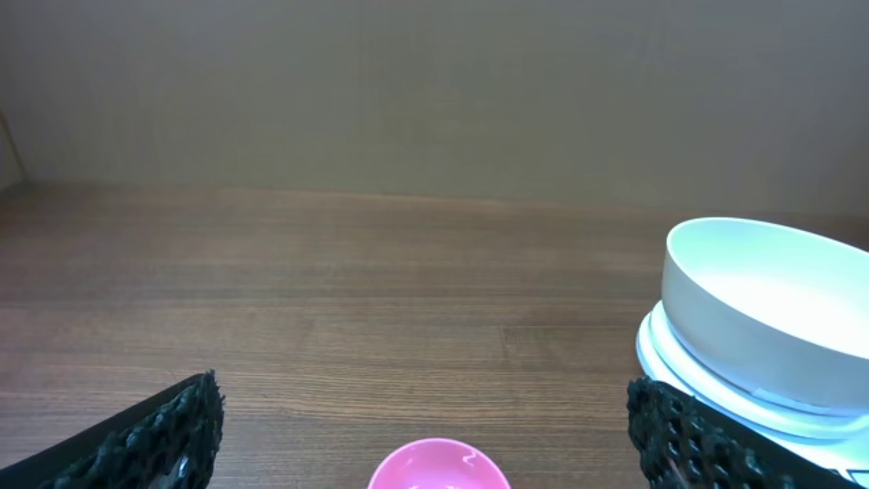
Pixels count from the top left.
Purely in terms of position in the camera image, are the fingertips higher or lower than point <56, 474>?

In the camera image, the fingertips appear higher than point <56, 474>.

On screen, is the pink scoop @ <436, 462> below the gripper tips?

Yes.

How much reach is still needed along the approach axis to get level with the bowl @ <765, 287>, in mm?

Along the tool axis, the bowl @ <765, 287> sits beyond the tool tip by 237 mm.

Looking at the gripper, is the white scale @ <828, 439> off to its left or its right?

The lateral correction needed for the white scale @ <828, 439> is to the right.

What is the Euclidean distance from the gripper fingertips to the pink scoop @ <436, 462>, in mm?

The gap between the jaw tips and the pink scoop @ <436, 462> is about 169 mm.

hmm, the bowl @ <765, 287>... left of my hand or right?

The bowl @ <765, 287> lies to the gripper's right.

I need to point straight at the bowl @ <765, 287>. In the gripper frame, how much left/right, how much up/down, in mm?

To line the gripper up with the bowl @ <765, 287> in its own frame, it should move 271 mm right and 117 mm down.

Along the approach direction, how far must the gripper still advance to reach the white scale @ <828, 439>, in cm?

For the fingertips to be even with the white scale @ <828, 439>, the arm must advance 11.8 cm.

